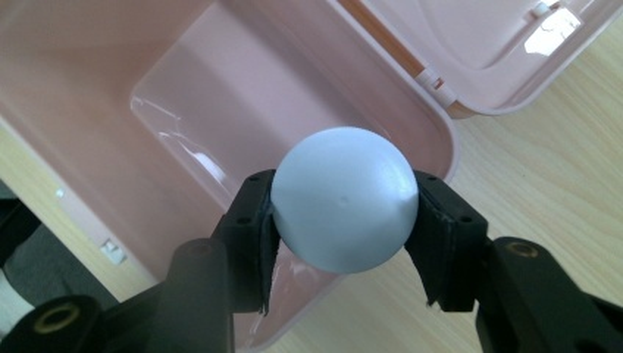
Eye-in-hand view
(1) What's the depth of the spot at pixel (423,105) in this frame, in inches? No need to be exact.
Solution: approx. 6 in
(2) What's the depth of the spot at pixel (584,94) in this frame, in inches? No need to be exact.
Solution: approx. 10 in
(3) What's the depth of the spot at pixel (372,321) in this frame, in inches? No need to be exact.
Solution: approx. 11 in
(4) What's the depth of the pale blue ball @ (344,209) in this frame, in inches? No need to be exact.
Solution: approx. 3 in
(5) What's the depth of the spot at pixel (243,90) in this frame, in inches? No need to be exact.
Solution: approx. 11 in
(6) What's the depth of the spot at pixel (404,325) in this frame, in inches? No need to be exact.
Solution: approx. 11 in
